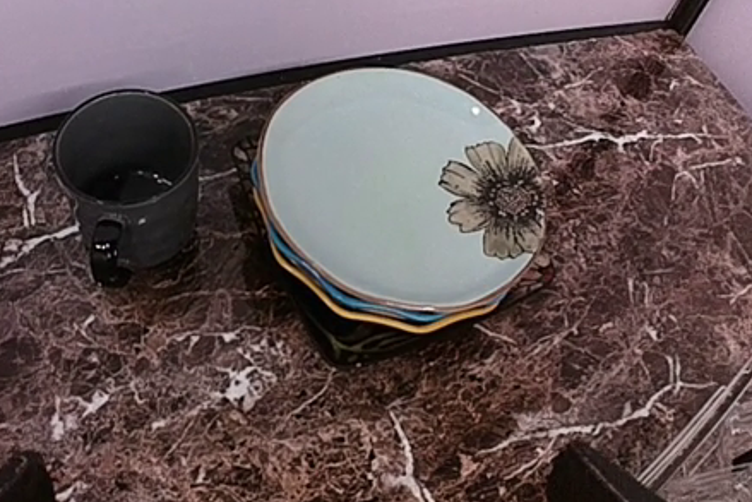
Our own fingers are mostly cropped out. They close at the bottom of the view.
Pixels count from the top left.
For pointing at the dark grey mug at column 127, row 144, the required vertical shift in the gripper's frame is down.
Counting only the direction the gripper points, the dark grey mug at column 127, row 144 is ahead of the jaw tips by 31 centimetres.
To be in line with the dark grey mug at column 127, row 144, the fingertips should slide 12 centimetres to the left.
